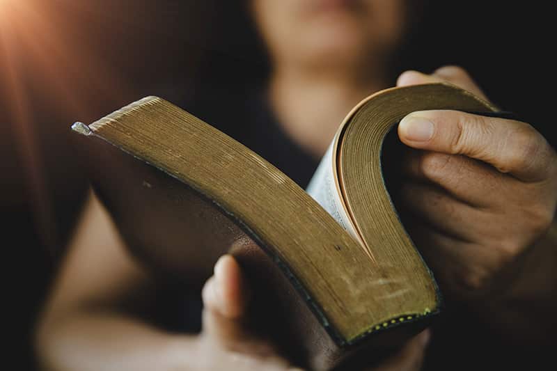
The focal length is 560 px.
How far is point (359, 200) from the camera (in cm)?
24.9
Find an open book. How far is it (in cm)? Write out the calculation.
Pixel: (278, 223)
Opposite edges: (76, 129), (434, 282)
Size in pixels = sqrt((434 - 76)^2 + (282 - 129)^2) = 389 px
Actual size ≈ 17.0 cm
Depth = focal length * actual size / size in pixels = 560 * 17.0 / 389 = 24.5 cm
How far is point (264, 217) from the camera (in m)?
0.235
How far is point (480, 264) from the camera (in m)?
0.342
